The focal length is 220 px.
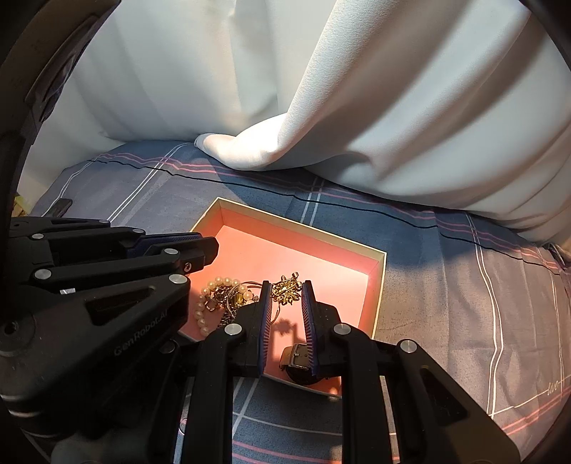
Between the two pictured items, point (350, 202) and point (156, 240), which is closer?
point (156, 240)

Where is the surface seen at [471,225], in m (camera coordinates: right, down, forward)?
(0.343, -0.010, 0.296)

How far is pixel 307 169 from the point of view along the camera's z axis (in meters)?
0.345

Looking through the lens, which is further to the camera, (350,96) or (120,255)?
(350,96)

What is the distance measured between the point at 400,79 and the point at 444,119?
5.9 cm

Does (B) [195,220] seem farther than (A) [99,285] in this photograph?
Yes

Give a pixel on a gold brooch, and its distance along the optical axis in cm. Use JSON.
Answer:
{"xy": [285, 293], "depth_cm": 12.3}

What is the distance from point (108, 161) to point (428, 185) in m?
0.657

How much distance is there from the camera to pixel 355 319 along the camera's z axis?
212 mm

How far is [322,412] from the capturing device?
147 millimetres

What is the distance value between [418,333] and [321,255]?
0.149 metres

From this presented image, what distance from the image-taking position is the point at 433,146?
7.29 inches

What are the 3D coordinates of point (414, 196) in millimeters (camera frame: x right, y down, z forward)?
(167, -44, 247)

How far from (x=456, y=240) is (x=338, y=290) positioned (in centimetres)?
23.1

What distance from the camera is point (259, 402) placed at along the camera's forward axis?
0.153 m

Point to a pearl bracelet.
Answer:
(200, 308)

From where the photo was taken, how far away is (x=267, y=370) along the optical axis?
6.87 inches

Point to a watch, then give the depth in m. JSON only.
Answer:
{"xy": [298, 357], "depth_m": 0.141}

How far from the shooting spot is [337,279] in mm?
242

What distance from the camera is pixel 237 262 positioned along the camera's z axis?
24.9cm
